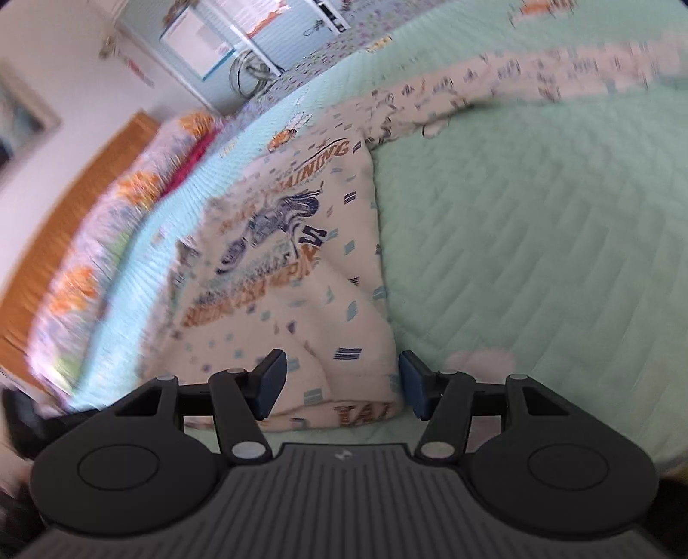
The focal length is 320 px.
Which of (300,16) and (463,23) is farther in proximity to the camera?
(300,16)

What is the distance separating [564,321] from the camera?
0.407 feet

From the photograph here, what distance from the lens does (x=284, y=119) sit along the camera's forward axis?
707 mm

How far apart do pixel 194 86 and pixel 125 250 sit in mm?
2020

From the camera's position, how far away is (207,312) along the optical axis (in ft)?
1.150

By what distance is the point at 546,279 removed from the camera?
14.1 cm

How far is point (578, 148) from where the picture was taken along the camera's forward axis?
16.4 cm

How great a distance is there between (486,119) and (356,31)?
3.882ft

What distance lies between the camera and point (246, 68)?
2.116m

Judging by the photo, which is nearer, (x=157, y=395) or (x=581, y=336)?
(x=157, y=395)

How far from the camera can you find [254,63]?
208.9 centimetres

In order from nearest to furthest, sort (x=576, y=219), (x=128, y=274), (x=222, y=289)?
1. (x=576, y=219)
2. (x=222, y=289)
3. (x=128, y=274)

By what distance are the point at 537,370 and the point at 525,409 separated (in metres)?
0.071

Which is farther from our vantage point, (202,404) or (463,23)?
(463,23)

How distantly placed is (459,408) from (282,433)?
15.3cm

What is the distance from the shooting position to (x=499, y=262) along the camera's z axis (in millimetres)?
164

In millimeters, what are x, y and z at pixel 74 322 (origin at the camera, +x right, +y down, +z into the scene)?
(-881, 133, 754)

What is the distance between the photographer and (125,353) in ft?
1.741

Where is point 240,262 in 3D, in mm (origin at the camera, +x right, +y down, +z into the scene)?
(-125, -22, 367)

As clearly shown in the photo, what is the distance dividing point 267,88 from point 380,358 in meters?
1.631

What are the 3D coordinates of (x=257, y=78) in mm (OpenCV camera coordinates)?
(-731, -1680, 2201)

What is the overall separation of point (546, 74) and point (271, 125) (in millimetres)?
691

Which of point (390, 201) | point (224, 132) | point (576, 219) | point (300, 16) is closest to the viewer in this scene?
point (576, 219)
